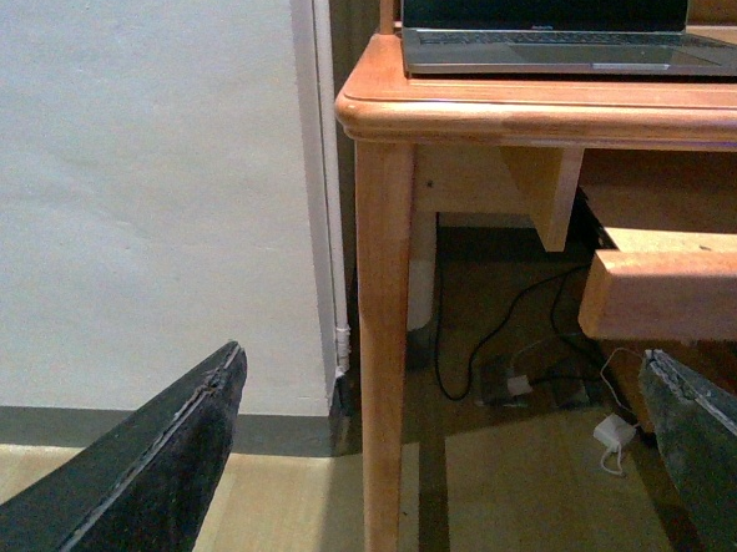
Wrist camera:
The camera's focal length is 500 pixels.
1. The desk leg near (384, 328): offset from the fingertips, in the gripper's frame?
Left: 2.0 cm, down: 18.2 cm, forward: 24.7 cm.
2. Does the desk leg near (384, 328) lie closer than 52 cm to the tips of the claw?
Yes.
